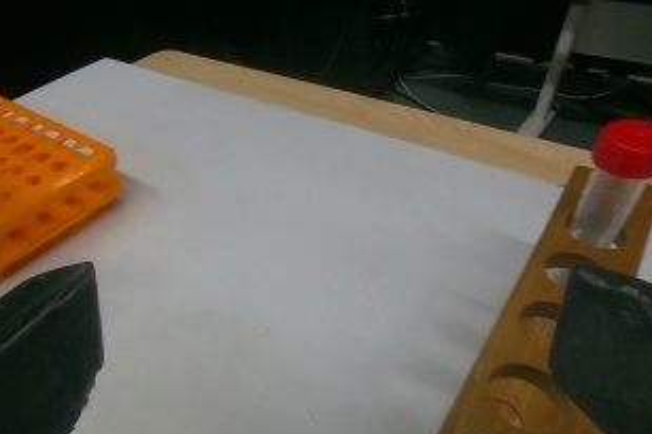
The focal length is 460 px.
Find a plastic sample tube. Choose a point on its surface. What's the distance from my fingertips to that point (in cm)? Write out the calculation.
Where the fingertips would meet: pixel (313, 282), depth ≈ 11.2 cm
Plastic sample tube: pixel (636, 145), depth ≈ 14.7 cm
Forward = object depth - fingertip depth = 14.7 - 11.2 = 3.5 cm
Right of the fingertips ≈ 10.7 cm
Down from the fingertips ≈ -4.2 cm
Distance = √(forward² + right² + down²) = √(3.5² + 10.7² + (-4.2)²) = 12.0 cm
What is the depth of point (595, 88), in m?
1.671
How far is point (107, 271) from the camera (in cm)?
30.9
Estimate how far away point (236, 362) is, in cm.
25.2
